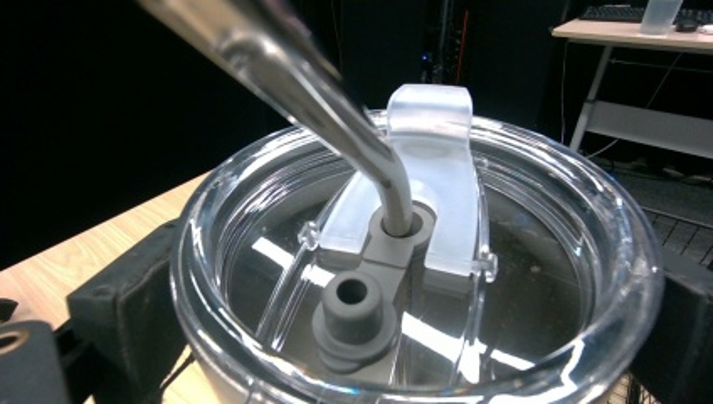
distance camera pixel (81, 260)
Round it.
Around 50 cm.
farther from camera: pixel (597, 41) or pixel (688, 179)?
Pixel (688, 179) sits farther back.
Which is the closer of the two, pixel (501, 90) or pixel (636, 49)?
Pixel (636, 49) sits closer.
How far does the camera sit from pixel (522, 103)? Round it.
It's about 171 cm away.
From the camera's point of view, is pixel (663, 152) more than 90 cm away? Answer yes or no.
Yes
